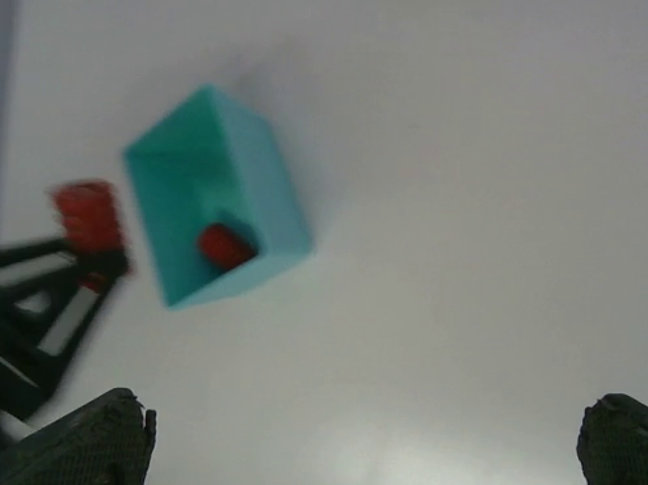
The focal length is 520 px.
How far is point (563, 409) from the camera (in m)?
0.318
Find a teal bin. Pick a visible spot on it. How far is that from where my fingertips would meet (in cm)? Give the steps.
Where the fingertips would meet: at (360, 419), depth ~ 9.6 cm
Teal bin: at (205, 168), depth ~ 46.1 cm
Forward = object depth - fingertip depth = 46.1 - 9.6 = 36.5 cm
Right of the fingertips ~ -13.7 cm
Down from the fingertips ~ -10.0 cm
Distance = sqrt(forward**2 + right**2 + down**2) = sqrt(36.5**2 + (-13.7)**2 + (-10.0)**2) = 40.2 cm
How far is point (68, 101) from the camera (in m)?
0.565
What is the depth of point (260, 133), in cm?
40.5
